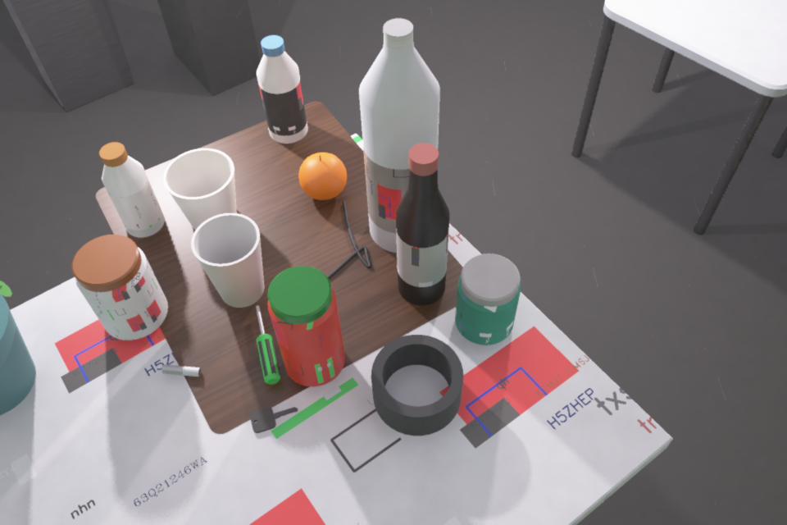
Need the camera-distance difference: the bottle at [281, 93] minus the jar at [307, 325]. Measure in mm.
The camera's distance to the bottle at [281, 93] is greater than its distance to the jar at [307, 325] by 273 mm.
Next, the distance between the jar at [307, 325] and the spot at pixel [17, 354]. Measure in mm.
The jar at [307, 325] and the spot at pixel [17, 354] are 330 mm apart.
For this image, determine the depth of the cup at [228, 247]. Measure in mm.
The depth of the cup at [228, 247] is 877 mm.
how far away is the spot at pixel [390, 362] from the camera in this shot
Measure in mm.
The camera is separated from the spot at pixel [390, 362] by 797 mm.
